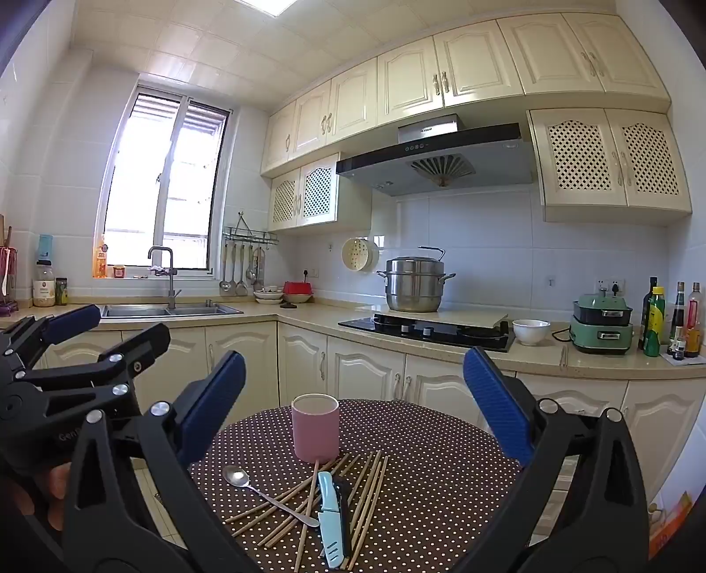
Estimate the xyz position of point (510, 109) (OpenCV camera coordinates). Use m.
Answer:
(0.664, -0.703, 0.867)

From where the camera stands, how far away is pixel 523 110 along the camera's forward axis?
849 mm

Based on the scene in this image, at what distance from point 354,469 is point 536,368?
605 mm

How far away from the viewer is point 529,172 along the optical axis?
0.991 m

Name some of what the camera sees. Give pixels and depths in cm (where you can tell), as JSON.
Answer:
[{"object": "metal spoon", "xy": [236, 477], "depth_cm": 30.2}, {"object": "pink cup", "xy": [314, 428], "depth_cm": 38.6}, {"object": "brown polka-dot cloth", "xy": [424, 445], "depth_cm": 44.4}, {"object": "light blue knife", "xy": [330, 516]}]

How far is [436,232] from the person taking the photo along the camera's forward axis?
4.854 ft

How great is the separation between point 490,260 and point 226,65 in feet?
6.565

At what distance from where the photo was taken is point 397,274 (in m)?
1.213

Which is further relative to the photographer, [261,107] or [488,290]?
[261,107]

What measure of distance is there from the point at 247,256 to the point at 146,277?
2.544 ft

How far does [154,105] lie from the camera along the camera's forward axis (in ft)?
4.255

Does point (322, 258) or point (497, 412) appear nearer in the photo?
point (497, 412)

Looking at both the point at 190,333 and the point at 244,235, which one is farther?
the point at 244,235

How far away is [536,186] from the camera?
1.097 metres

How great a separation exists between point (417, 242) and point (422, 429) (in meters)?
1.196

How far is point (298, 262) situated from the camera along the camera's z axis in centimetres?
223.2

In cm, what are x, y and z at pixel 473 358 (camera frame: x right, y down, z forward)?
(4.9, 3.5, 10.2)

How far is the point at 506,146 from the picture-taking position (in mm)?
820
